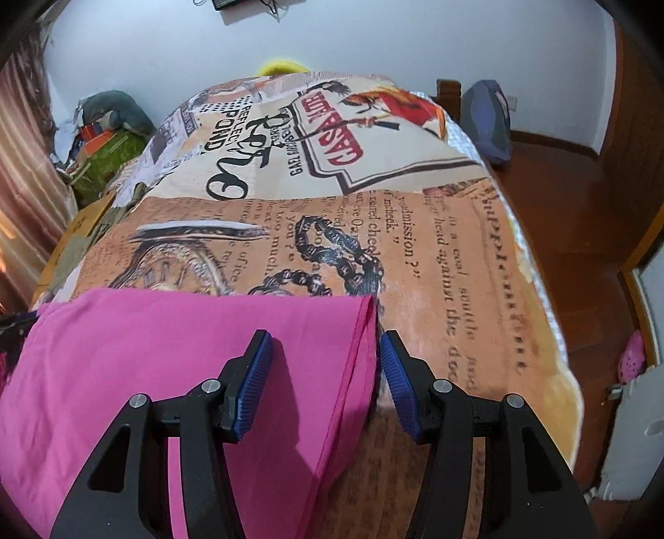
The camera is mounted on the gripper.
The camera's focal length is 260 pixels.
**Which has the larger depth value, the surface at [349, 121] or the surface at [438, 425]? Tell me briefly.**
The surface at [349, 121] sits farther back.

**I need to know: is the surface at [512, 267] over 200 millimetres from the camera? Yes or no?**
No

**Need depth of the surface at [354, 409] from the camera. Tell me briefly.**
Looks like 99 millimetres.

**Camera distance of the surface at [377, 451]? Tell me briefly.**
I'd say 94 millimetres.

**Distance from camera to the surface at [362, 414]: does it exceed 61 millimetres? Yes or no?**
Yes

**Tell me the distance from the viewpoint to the surface at [281, 367]. Tell me briefly.**
About 111 millimetres from the camera.

